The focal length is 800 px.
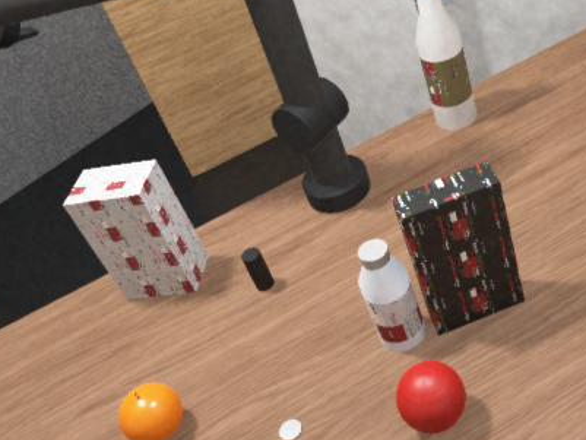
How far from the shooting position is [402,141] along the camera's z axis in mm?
1124

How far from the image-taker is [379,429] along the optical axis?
2.605 feet

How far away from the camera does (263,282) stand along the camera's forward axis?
982 millimetres

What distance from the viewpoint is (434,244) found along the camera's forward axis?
2.522 feet

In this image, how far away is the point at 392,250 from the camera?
0.97 meters

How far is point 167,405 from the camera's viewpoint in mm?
850

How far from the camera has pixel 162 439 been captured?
85.4 cm
